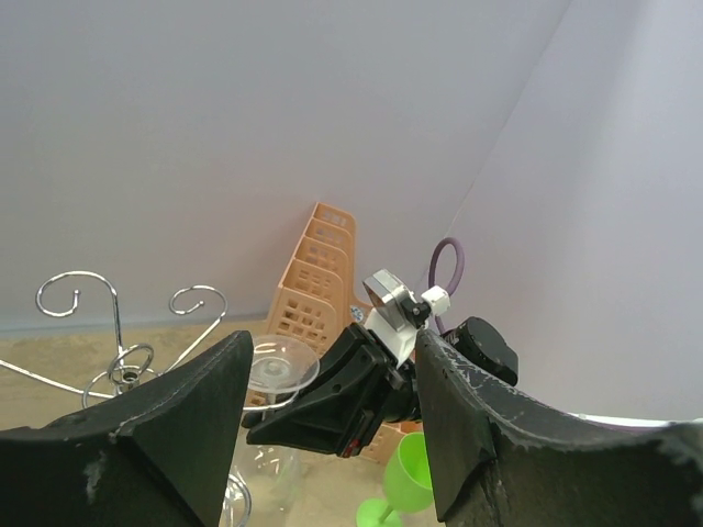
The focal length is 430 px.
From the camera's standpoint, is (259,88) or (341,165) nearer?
(259,88)

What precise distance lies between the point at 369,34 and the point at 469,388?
720 mm

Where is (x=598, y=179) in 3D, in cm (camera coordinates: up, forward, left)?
(16.6, 80.2, -45.7)

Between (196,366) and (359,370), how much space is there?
0.248 m

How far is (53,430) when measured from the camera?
6.5cm

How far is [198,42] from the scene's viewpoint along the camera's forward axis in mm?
578

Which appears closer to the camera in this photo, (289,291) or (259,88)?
(289,291)

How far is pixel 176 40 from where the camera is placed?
0.564m

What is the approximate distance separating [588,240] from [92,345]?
91.0 centimetres

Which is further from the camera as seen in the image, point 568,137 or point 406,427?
point 568,137

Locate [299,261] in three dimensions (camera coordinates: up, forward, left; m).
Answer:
(0.008, 0.638, 0.086)

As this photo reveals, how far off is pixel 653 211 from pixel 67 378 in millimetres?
990

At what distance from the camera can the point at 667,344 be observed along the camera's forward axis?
0.710 metres

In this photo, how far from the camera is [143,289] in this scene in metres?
0.768

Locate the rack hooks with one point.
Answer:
(120, 351)

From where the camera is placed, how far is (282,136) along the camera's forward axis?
724mm

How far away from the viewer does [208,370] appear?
0.335 ft

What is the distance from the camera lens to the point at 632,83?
0.754 m
